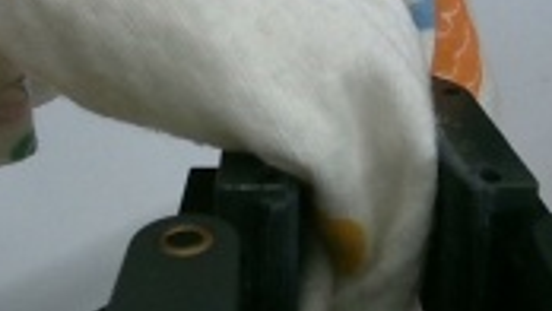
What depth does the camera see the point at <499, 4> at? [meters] It's 0.522 m away.
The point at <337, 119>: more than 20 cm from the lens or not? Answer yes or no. no
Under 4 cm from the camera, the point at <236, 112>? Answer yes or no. no
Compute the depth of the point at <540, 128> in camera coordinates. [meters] It's 0.463 m away.
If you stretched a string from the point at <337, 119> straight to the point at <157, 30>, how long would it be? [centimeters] About 2.1 cm, straight-line.
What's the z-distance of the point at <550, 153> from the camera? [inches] Close to 17.8 in.
